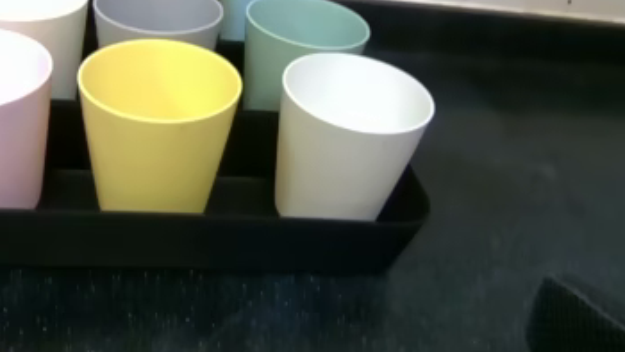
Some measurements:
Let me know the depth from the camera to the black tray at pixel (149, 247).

276 mm

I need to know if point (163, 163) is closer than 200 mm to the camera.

no

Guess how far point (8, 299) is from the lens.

255 mm

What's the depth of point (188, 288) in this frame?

287 mm

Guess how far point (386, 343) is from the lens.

290 mm

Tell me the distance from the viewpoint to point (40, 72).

262 mm

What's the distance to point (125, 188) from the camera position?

269 mm

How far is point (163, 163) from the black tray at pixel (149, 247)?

46 mm

